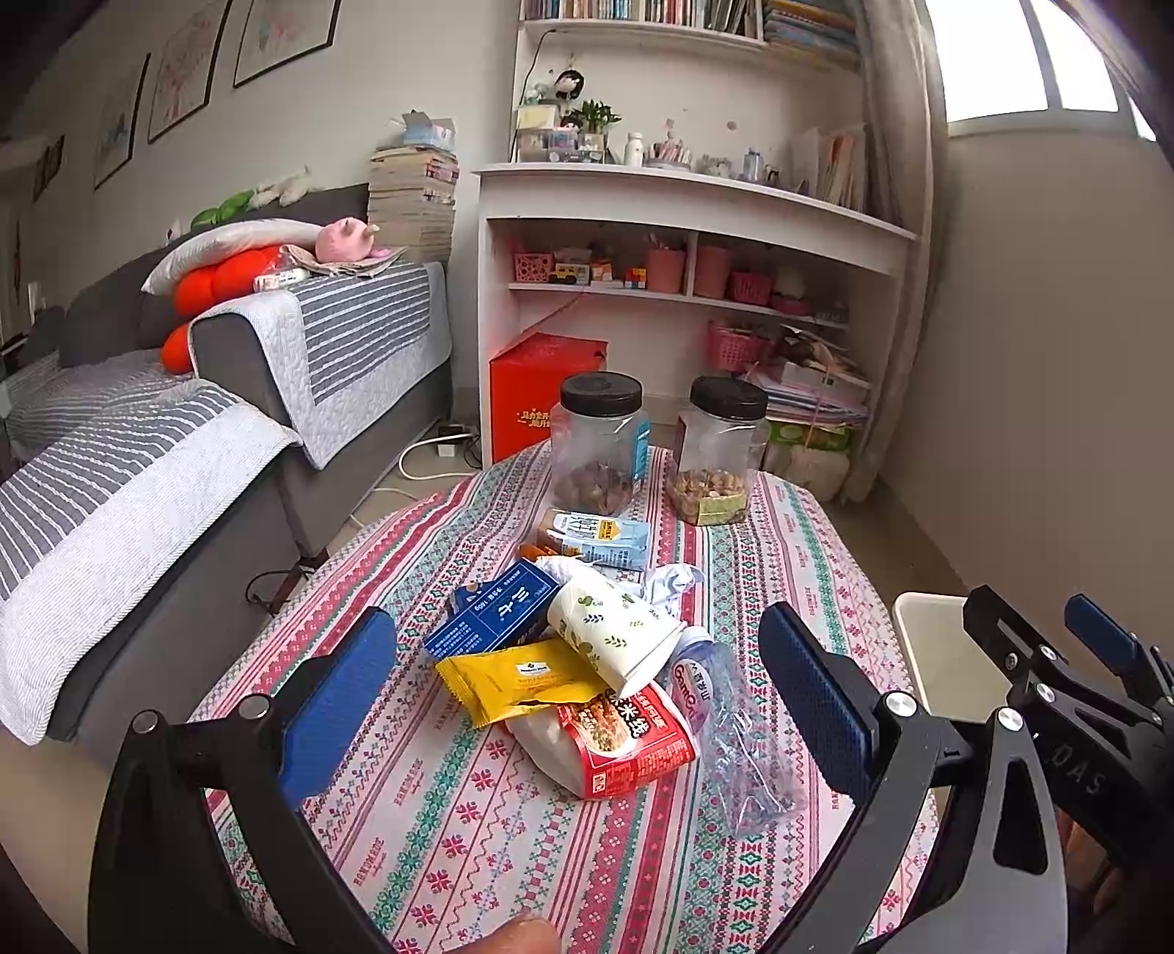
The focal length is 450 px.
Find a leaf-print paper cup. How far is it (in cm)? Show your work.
Location: (614, 629)
Edges: (553, 601), (662, 666)
Size in pixels = sqrt((662 - 553)^2 + (666 - 601)^2) = 127 px
True size: about 8.6 cm
Distance = focal length * true size / size in pixels = 450 * 8.6 / 127 = 30.5 cm
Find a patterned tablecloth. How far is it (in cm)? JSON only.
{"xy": [469, 829], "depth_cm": 22.9}
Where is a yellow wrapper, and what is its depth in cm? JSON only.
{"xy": [523, 680], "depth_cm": 28.2}
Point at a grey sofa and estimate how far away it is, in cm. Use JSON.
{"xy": [219, 410], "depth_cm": 50.2}
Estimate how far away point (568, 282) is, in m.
1.141
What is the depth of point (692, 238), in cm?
103.5
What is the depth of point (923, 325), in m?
0.859
